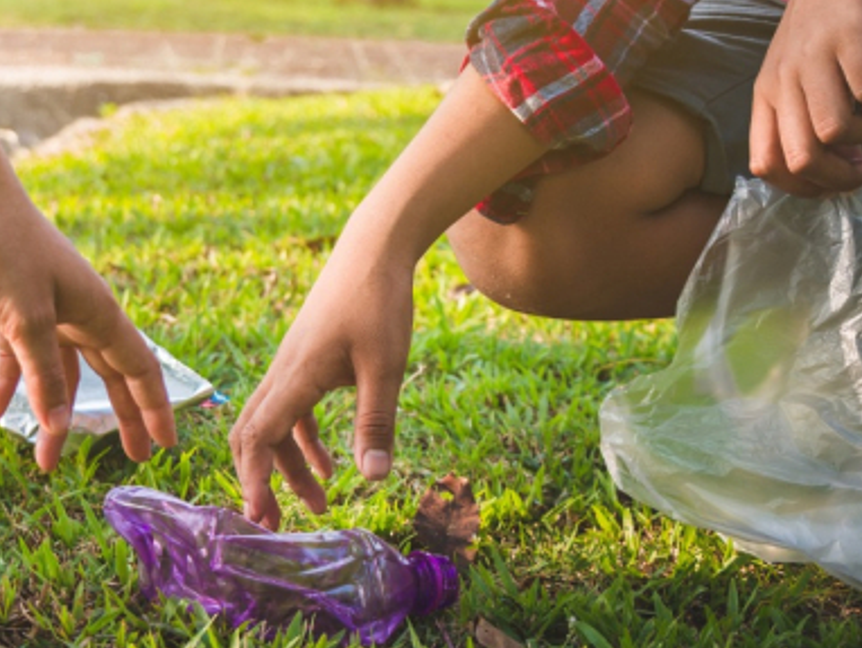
I need the length of the purple plastic bottle located at <276, 567>. Round it. -> ~19 centimetres
Depth to the purple plastic bottle located at <276, 567>, please. Round it. -> ~87 centimetres
